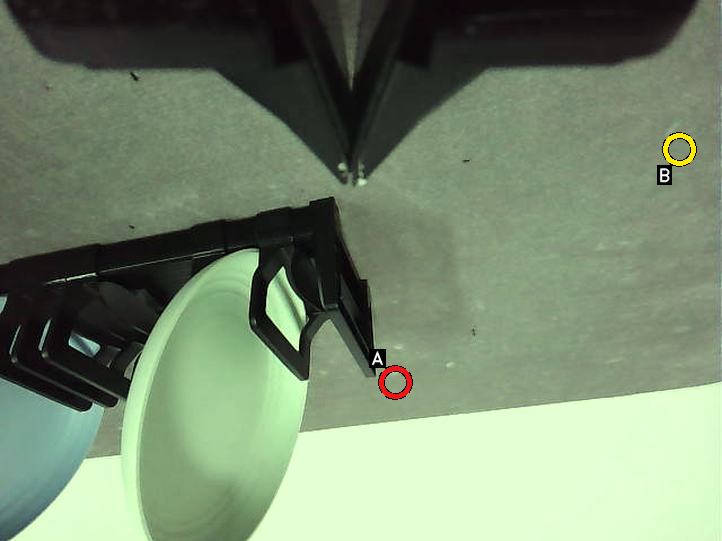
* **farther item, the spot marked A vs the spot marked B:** The spot marked A
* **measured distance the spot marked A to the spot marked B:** 15.9 inches
